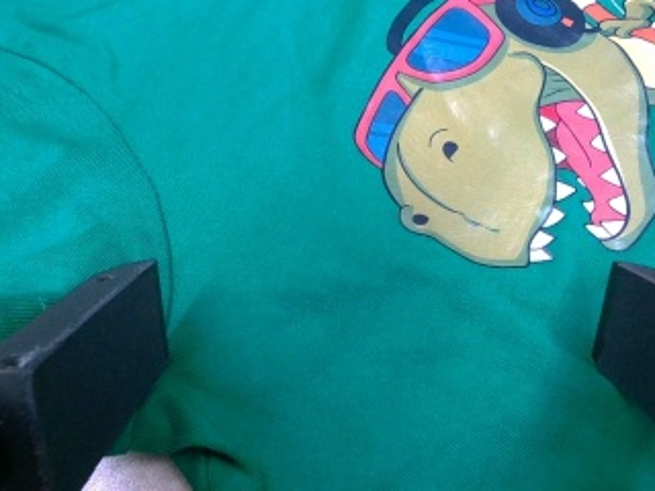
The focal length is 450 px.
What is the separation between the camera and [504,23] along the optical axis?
5.55 inches

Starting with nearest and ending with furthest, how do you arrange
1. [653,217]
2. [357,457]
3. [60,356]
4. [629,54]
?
[60,356], [357,457], [653,217], [629,54]

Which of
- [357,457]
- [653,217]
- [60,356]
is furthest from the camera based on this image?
[653,217]

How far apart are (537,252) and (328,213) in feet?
0.166

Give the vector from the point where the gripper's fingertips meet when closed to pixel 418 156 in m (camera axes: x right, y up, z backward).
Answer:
(0.011, 0.031, -0.004)

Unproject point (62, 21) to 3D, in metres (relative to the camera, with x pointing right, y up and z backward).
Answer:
(-0.085, 0.072, -0.144)

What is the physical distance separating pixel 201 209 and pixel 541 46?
4.50 inches

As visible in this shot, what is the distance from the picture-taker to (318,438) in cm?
8.7

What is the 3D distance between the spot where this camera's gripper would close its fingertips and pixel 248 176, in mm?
41

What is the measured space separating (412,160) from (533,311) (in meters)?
0.048

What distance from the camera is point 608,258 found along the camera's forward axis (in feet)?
0.335

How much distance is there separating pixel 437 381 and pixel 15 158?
0.383 ft

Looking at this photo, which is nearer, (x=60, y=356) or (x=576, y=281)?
(x=60, y=356)

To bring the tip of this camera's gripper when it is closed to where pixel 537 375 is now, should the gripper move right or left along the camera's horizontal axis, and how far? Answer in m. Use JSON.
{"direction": "right", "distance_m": 0.031}

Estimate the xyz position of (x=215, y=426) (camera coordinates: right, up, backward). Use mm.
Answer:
(-22, -36, -88)

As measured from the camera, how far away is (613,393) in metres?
0.086

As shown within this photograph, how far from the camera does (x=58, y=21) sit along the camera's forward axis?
14.4cm

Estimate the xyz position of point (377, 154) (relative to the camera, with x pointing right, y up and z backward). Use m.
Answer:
(0.013, 0.024, -0.117)

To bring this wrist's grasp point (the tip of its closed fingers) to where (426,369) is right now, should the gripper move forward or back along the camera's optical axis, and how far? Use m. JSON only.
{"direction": "back", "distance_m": 0.021}

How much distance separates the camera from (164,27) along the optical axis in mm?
142

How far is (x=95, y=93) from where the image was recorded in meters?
0.129

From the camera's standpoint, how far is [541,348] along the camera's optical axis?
0.094 meters

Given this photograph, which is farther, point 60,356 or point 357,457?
point 357,457

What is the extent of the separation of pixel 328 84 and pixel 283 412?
0.295ft

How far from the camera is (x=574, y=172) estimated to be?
4.47 inches

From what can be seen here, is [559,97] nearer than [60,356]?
No

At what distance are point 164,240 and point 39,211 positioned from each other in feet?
0.098
